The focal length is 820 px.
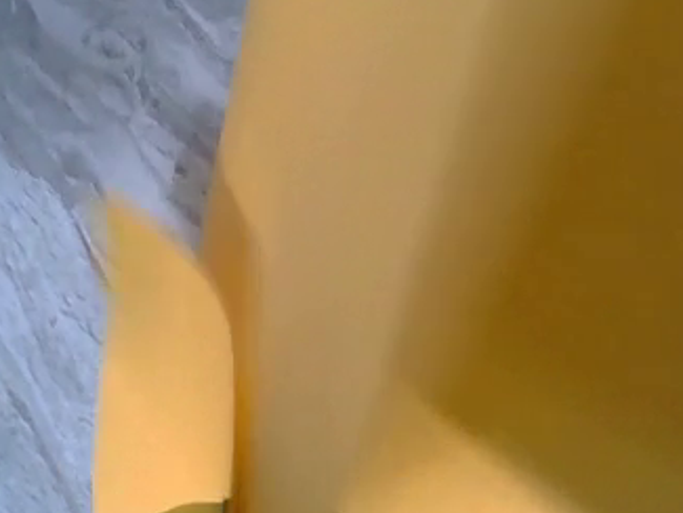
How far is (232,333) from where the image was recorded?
5.25 inches

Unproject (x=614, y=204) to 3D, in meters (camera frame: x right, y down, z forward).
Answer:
(0.028, -0.005, 0.089)

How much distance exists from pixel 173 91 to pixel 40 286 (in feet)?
0.216

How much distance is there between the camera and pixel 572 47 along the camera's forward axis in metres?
0.089

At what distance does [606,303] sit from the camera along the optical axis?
92mm

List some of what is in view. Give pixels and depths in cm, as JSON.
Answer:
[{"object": "paper", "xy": [541, 99], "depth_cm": 9.2}]

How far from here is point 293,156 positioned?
0.117 metres

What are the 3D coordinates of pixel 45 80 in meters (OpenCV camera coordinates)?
(-0.060, -0.036, 0.159)

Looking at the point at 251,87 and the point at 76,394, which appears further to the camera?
the point at 76,394

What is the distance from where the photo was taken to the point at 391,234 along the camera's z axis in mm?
107

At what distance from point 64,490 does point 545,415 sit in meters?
0.129

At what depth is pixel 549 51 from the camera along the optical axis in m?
0.090

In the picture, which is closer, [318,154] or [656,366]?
[656,366]

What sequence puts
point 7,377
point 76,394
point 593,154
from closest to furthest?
point 593,154, point 76,394, point 7,377

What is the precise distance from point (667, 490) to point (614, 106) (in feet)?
0.134

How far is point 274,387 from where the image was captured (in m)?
0.127

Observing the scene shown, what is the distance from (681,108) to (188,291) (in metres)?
0.084

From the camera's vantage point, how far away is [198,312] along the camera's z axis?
138 mm
